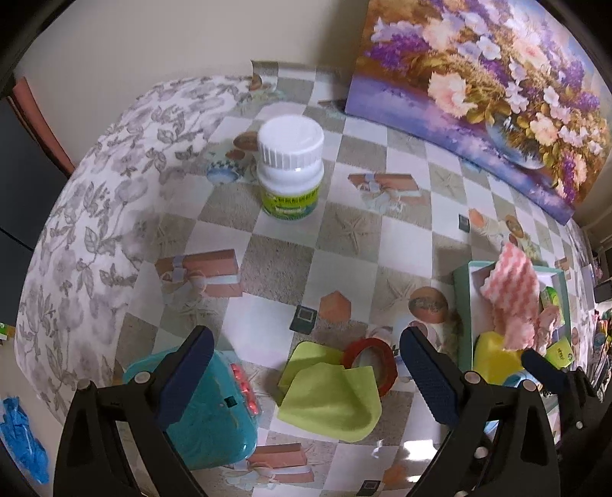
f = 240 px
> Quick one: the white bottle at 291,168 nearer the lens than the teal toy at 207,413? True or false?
false
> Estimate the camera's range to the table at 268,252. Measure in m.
0.233 m
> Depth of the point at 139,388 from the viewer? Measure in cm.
5.7 cm
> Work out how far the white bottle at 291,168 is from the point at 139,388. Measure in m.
0.163 m
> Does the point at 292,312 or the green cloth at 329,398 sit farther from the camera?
the point at 292,312
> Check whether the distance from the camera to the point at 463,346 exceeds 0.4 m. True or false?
false
